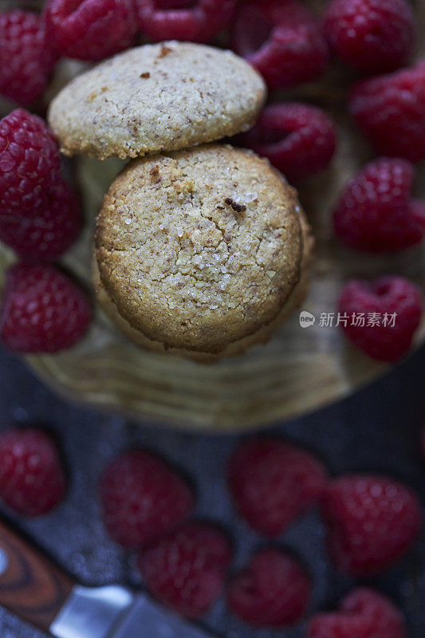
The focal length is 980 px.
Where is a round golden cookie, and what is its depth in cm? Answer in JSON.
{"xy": [156, 100], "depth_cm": 19.4}
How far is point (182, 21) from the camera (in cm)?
21.3
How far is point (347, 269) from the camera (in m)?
0.238
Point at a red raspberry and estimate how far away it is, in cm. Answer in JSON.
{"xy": [369, 522], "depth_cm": 24.1}
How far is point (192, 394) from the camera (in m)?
0.238
